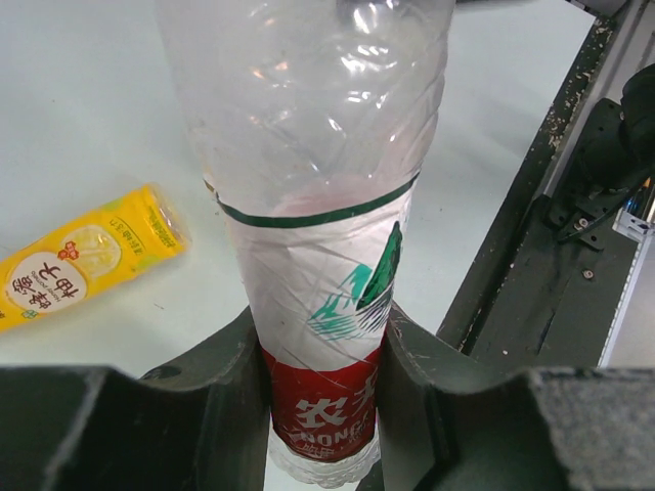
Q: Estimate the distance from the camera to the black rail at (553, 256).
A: about 425 mm
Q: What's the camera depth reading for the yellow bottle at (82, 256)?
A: about 315 mm
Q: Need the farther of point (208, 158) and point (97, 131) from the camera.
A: point (97, 131)
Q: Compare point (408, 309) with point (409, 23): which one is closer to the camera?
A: point (409, 23)
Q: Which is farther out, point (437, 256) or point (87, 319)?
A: point (437, 256)
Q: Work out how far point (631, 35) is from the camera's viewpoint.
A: about 544 mm
